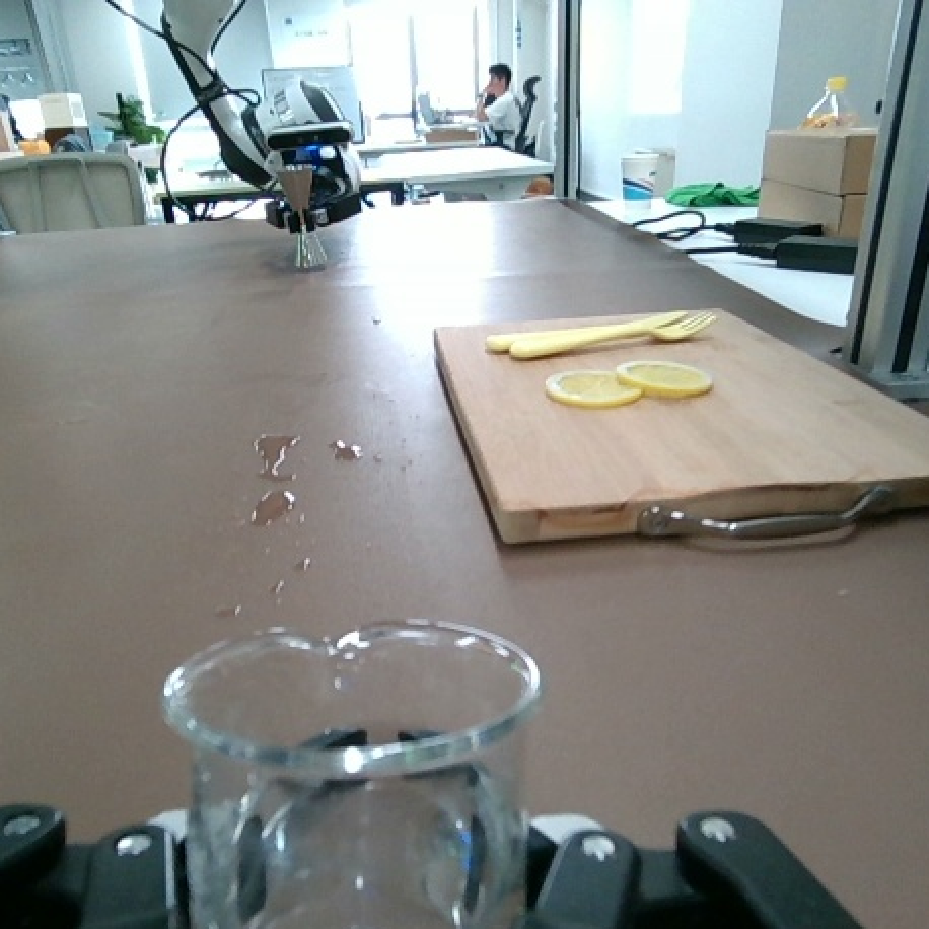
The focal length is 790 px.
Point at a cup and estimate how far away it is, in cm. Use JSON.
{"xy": [360, 826], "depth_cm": 11.7}
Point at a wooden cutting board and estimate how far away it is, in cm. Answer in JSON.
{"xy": [788, 437], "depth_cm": 39.6}
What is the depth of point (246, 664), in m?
0.151
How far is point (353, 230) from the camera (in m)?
1.345
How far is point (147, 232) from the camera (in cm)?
149.9
